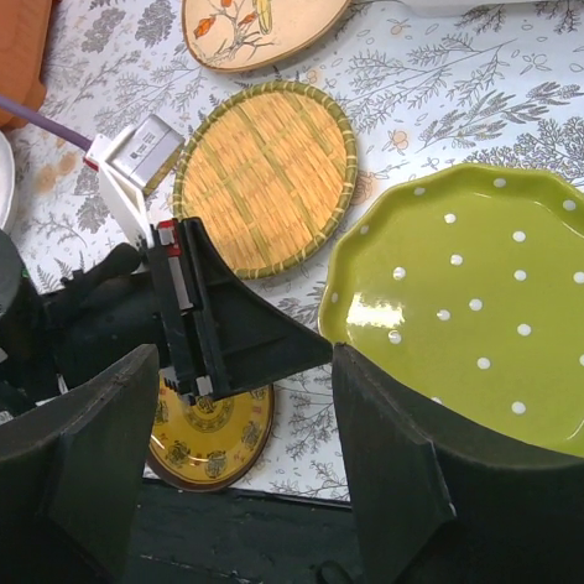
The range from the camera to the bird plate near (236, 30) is 47.6 centimeters.
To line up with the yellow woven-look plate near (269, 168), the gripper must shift right.
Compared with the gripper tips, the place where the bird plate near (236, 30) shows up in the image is higher.
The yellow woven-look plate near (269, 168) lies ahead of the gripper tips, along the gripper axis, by 27.9 centimeters.
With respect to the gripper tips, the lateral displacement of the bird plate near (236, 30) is 1.3 centimeters left.
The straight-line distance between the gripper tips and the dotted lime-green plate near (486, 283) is 24.0 centimeters.
